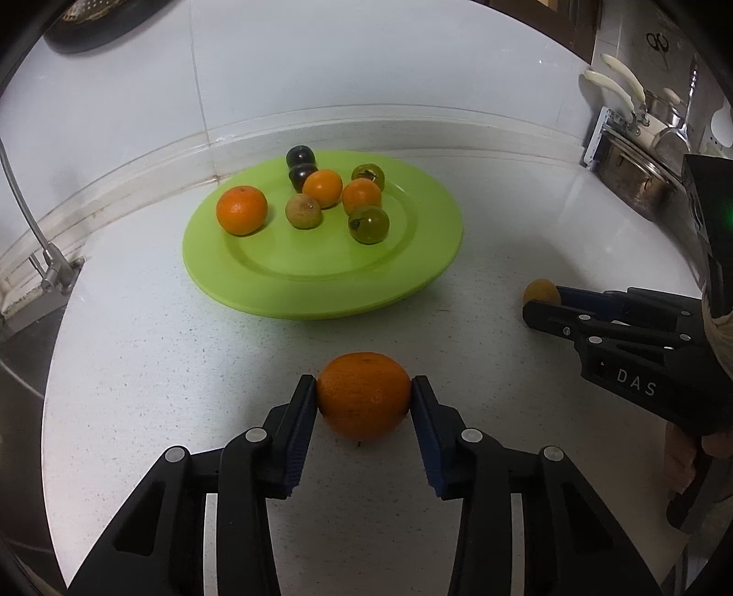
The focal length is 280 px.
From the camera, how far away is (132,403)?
0.119 metres

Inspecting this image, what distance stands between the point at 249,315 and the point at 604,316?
22.4 cm

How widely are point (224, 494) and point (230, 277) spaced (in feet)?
0.443

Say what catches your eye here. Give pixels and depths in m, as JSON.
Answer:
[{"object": "green plate", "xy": [284, 279], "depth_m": 0.165}, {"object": "orange", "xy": [363, 391], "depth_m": 0.099}]

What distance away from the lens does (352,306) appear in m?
0.145

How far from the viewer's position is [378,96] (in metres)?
0.271

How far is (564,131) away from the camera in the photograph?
14.48 inches

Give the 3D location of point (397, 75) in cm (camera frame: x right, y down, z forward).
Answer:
(4.2, -28.7, 25.3)

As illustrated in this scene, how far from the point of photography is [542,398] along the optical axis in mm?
132

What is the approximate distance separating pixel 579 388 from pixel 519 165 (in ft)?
1.166

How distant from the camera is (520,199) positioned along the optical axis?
267 mm

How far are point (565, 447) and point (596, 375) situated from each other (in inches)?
2.25

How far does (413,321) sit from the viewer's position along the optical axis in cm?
16.2

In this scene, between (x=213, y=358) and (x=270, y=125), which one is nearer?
(x=213, y=358)

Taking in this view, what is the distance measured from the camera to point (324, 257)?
18.6cm

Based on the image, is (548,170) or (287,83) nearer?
(287,83)

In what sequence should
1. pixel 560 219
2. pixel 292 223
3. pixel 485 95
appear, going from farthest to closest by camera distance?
pixel 485 95
pixel 560 219
pixel 292 223

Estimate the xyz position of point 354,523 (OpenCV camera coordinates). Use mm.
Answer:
(-4, 92, 96)
